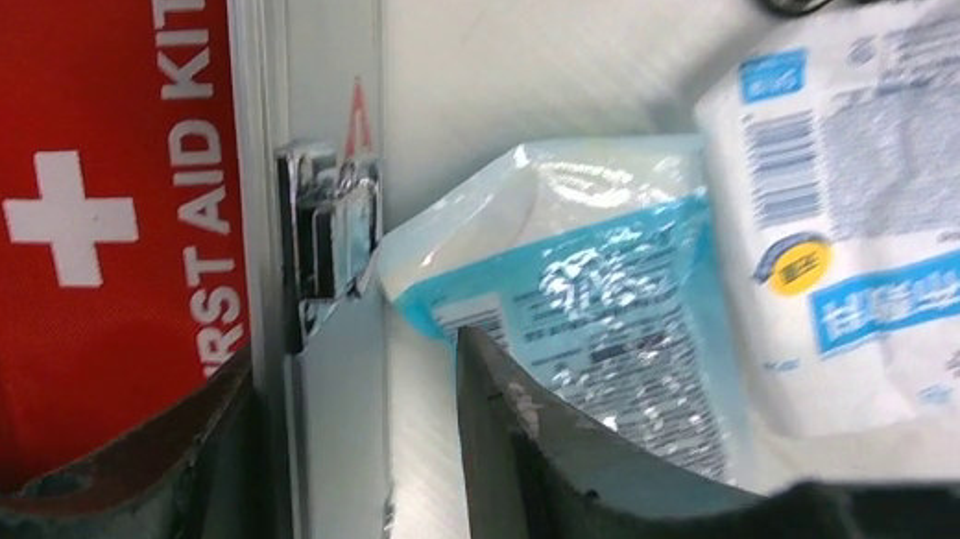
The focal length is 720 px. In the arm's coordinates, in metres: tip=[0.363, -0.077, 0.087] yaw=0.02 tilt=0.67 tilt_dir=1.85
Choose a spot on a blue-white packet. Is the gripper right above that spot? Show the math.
Blue-white packet: at (591, 303)
Spot straight below the gripper: (368, 338)
Offset right in the picture ≈ 0.051 m
Offset up in the picture ≈ -0.009 m, after correcting for the viewing angle (in raw pixels, the point is above the landing spot)
Picture right, in the arm's axes = (cos(yaw), sin(yaw)) = (cos(0.02), sin(0.02)) = (1.000, 0.020)
Picture up, in the arm's axes = (-sin(yaw), cos(yaw)) = (-0.020, 1.000)
Move = offset right × picture right + offset up × picture up = 0.051 × (1.000, 0.020) + (-0.009) × (-0.020, 1.000) = (0.051, -0.008) m
Target = tip + move = (0.363, -0.077) + (0.051, -0.008) = (0.414, -0.085) m
Distance to move = √(0.051² + (-0.008)²) = 0.052 m
Lined up (within 0.02 m)? 0.052 ≥ 0.02, so no
